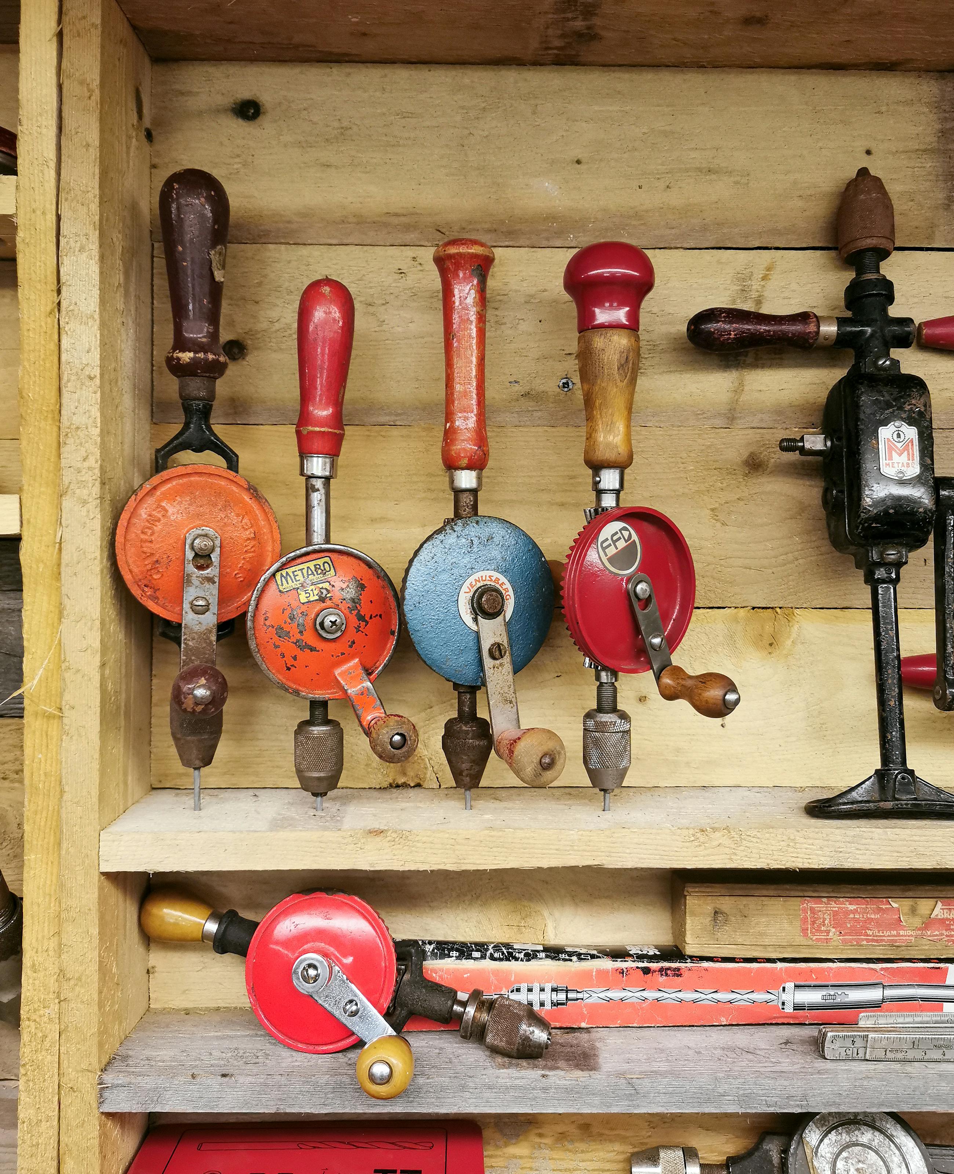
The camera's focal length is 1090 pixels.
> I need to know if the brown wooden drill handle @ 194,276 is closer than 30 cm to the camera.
No.
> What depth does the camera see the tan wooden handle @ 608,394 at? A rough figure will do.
57 cm.
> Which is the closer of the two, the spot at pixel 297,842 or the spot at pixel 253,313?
The spot at pixel 297,842.
